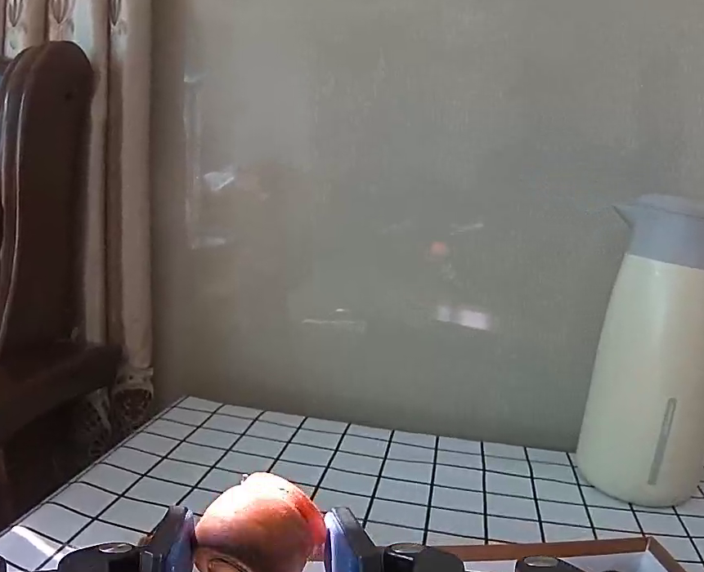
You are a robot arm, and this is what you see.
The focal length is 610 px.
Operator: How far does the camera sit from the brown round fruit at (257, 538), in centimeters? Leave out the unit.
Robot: 12.6
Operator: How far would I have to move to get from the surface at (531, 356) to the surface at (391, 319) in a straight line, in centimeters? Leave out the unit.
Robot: 15.6
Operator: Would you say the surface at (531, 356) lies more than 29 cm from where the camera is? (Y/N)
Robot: Y
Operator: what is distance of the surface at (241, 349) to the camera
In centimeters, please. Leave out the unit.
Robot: 68.6
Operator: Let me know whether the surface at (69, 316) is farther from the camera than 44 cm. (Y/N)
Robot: Y
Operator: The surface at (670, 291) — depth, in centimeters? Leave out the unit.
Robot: 47.2
